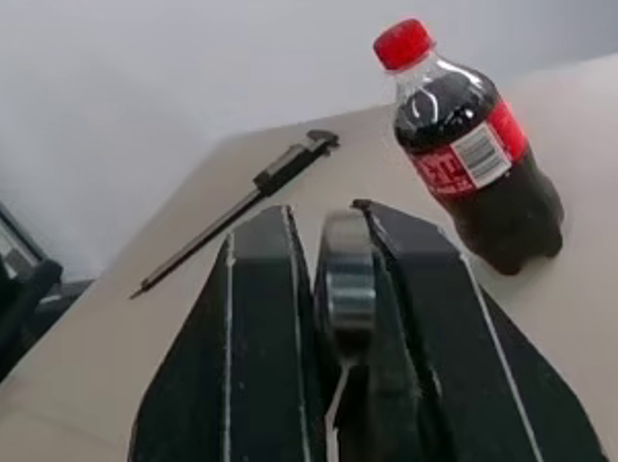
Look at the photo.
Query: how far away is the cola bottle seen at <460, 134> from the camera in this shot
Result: 0.411 meters
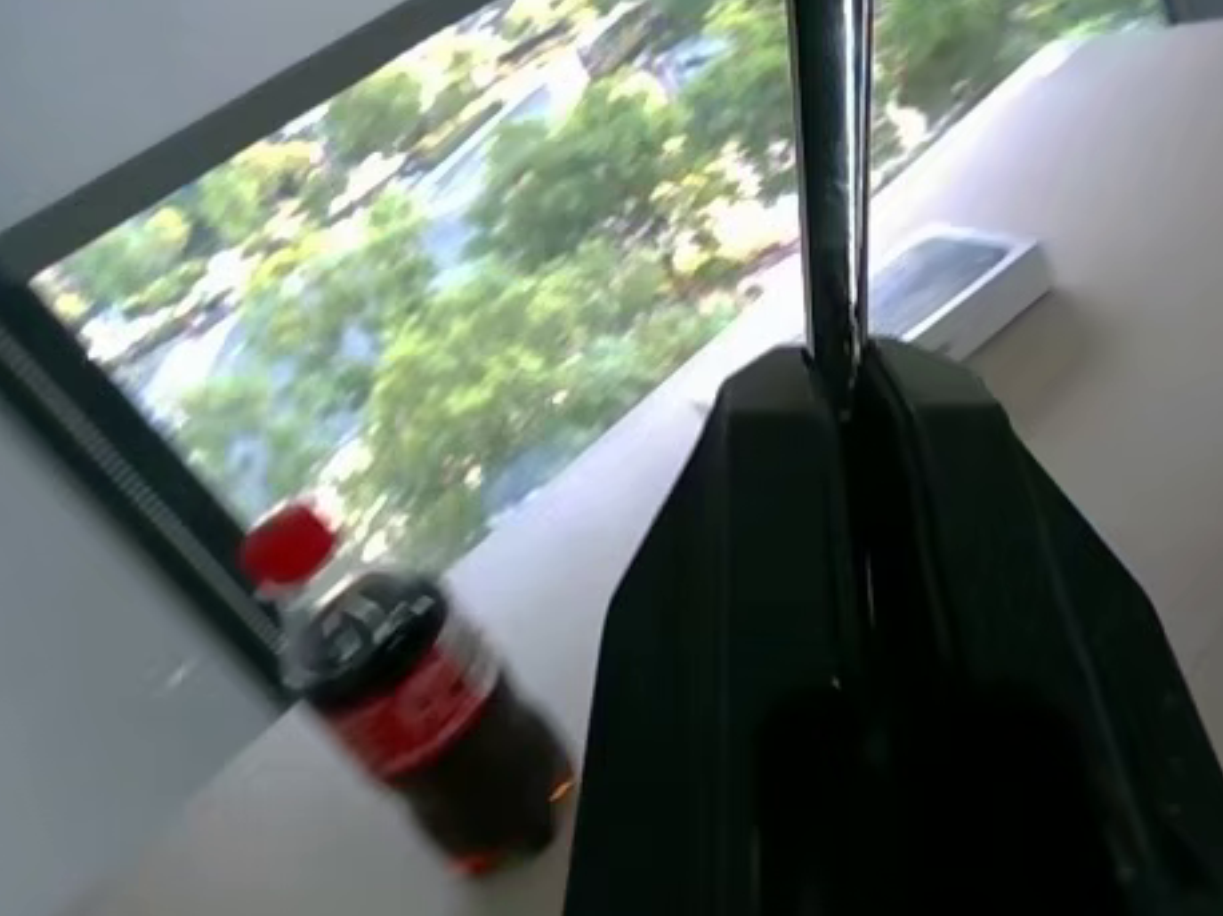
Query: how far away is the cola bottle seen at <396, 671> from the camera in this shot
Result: 0.332 meters
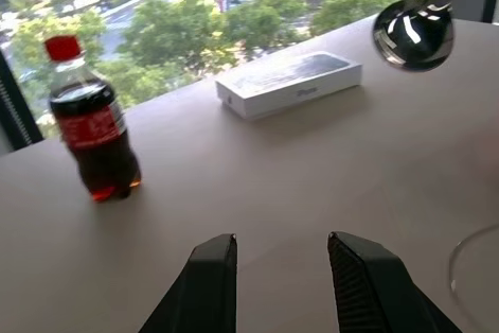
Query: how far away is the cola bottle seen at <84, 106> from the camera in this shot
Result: 0.333 meters
